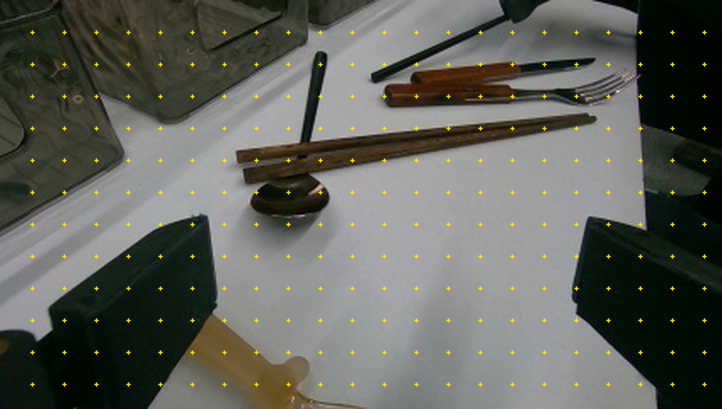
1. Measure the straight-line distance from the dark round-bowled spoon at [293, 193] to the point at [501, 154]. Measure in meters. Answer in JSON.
{"estimate_m": 0.136}
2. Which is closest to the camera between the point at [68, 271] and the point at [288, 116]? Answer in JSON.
{"estimate": "point at [68, 271]"}
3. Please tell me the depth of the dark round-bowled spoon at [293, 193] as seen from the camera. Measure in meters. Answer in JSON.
{"estimate_m": 0.175}
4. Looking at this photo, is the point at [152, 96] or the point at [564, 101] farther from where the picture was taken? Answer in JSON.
{"estimate": "point at [564, 101]"}
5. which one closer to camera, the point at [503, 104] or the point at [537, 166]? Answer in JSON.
{"estimate": "point at [537, 166]"}
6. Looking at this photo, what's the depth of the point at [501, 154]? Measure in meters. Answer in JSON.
{"estimate_m": 0.233}
